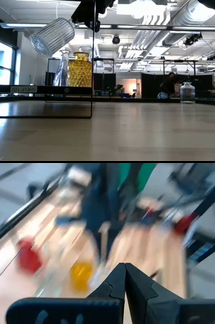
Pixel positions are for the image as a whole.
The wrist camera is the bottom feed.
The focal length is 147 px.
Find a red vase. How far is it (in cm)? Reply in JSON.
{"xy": [27, 257], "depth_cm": 38.7}
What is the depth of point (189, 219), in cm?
72.2
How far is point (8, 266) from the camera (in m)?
0.42
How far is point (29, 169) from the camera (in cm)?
226.2
